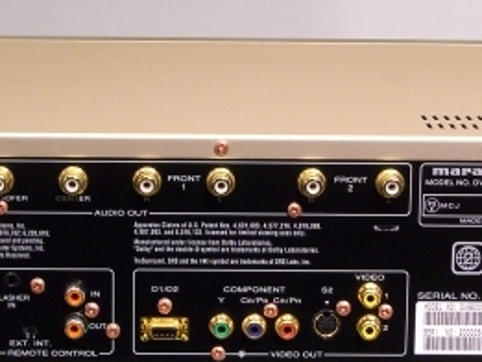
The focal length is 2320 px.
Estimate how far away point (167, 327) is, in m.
0.999
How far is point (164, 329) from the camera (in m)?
0.999
